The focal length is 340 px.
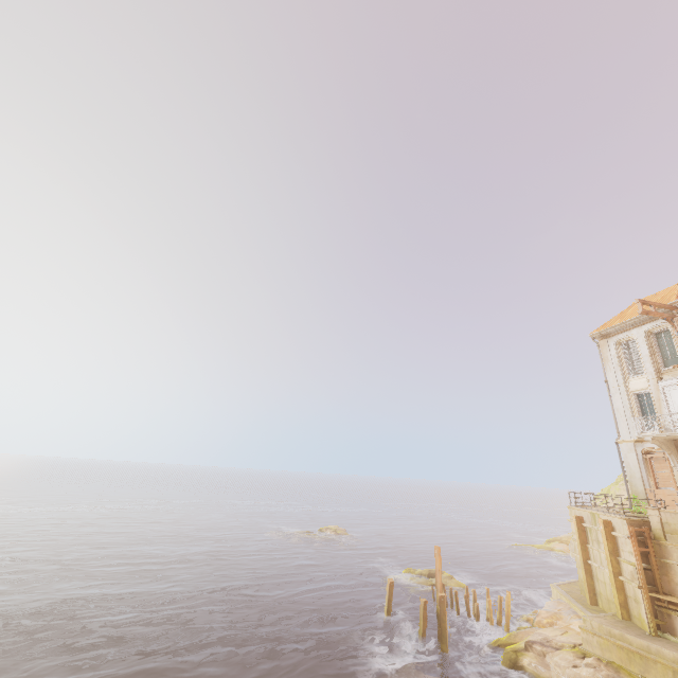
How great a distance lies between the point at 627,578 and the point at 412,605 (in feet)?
57.0

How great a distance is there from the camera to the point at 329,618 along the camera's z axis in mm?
25562

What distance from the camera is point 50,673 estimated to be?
1706 cm

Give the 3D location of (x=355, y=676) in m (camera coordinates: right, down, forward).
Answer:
(0.89, 18.37, 18.45)

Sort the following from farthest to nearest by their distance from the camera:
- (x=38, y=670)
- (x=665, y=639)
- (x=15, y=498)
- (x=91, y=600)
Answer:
(x=15, y=498) → (x=91, y=600) → (x=38, y=670) → (x=665, y=639)

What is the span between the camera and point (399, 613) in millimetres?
27188

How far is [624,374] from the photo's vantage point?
2519 centimetres

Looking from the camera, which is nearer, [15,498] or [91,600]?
[91,600]

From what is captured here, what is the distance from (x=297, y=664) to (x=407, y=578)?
17.1 meters

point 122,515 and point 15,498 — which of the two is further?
point 15,498

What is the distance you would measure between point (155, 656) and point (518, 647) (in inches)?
811

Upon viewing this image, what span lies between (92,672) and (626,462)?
3455 centimetres

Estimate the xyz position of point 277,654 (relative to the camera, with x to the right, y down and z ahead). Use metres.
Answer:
(-3.68, 18.74, 20.16)

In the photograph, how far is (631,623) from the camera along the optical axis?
1781 centimetres

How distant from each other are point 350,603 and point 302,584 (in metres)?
6.11

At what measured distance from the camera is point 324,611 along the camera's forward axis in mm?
26656

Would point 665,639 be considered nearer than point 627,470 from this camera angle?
Yes

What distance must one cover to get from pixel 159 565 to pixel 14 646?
17.8 meters

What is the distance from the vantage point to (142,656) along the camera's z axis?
19047 millimetres

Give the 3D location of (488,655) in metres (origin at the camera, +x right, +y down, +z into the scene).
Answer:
(9.02, 19.04, 20.41)

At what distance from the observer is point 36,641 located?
19.8 metres

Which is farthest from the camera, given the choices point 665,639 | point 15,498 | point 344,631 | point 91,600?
point 15,498

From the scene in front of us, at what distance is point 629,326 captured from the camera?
82.3ft
